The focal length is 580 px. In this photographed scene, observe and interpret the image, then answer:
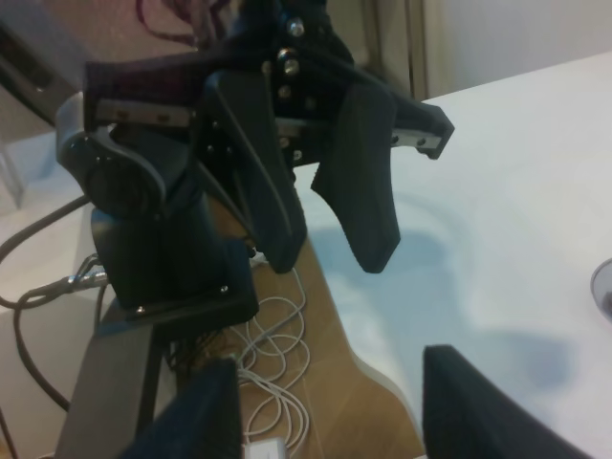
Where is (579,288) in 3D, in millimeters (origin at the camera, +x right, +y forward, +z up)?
(218, 474, -46)

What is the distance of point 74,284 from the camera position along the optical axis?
1.773 ft

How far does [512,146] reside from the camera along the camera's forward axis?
2.148 ft

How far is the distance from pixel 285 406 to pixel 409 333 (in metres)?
0.779

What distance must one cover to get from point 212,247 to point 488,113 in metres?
0.406

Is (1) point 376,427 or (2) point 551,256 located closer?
(2) point 551,256

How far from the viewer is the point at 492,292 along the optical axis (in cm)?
48.1

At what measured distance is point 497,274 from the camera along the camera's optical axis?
497 mm

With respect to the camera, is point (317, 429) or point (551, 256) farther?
point (317, 429)

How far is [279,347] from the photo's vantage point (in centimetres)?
131.5

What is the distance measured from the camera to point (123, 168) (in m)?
0.419

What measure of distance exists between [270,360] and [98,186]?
900mm

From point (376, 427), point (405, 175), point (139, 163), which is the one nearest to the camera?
point (139, 163)

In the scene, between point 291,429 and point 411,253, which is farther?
point 291,429

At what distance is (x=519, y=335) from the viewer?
0.444 meters

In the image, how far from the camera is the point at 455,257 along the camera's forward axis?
518 millimetres

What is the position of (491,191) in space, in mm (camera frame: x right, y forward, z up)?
(185, 591, 40)

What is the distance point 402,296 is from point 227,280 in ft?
0.497

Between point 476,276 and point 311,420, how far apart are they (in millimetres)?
755

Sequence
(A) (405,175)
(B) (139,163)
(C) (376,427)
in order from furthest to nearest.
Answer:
(C) (376,427)
(A) (405,175)
(B) (139,163)

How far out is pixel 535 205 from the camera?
1.850 ft

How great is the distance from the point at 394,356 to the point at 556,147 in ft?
1.122

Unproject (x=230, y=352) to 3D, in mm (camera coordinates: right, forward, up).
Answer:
(-166, 1257, -261)
